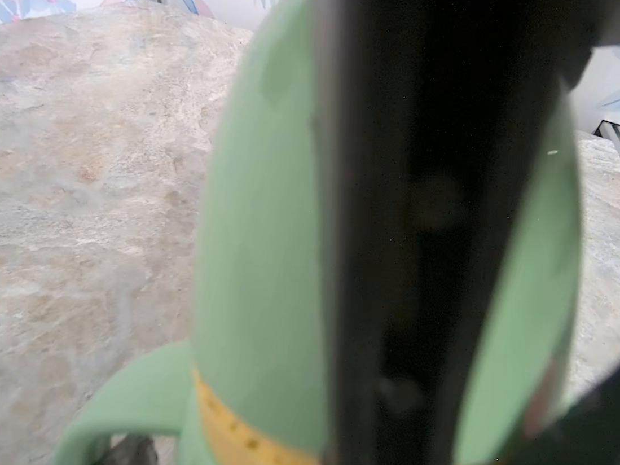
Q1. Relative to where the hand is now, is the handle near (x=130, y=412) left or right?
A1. Confirmed: left.

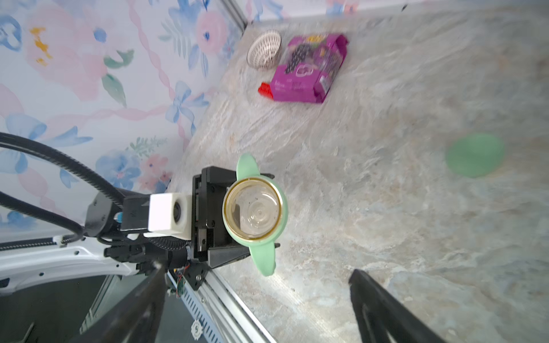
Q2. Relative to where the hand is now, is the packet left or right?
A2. Confirmed: right.

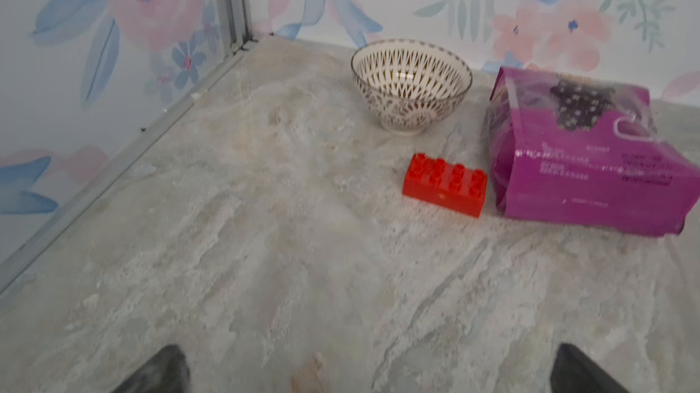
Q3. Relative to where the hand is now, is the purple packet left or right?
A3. Confirmed: right.

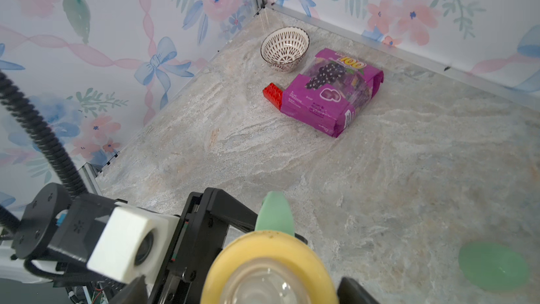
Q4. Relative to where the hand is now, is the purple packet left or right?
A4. Confirmed: right.

